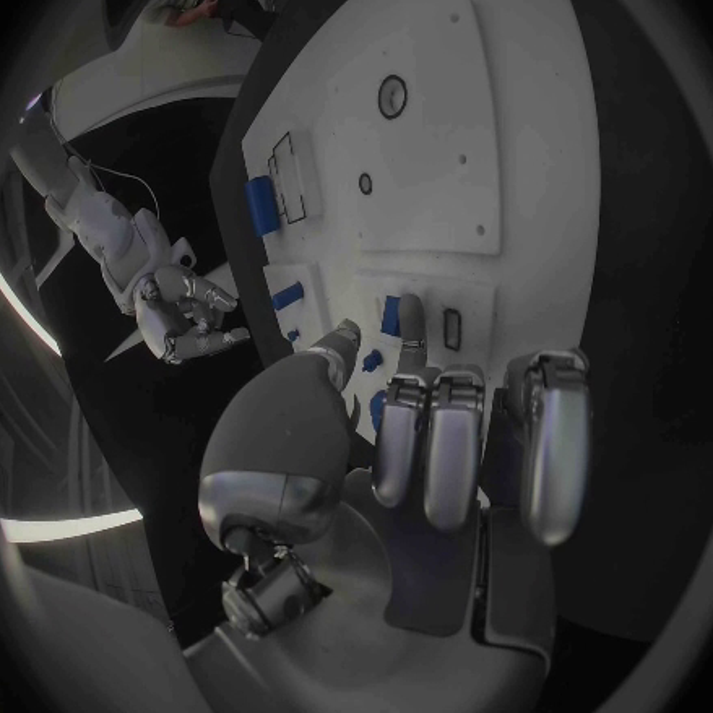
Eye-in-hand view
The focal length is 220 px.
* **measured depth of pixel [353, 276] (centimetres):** 18.9
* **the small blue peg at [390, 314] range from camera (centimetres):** 13.9
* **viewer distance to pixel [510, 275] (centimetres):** 9.4
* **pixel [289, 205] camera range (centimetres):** 18.7
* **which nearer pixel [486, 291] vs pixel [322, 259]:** pixel [486, 291]
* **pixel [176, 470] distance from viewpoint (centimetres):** 99.1
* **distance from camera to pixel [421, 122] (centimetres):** 8.6
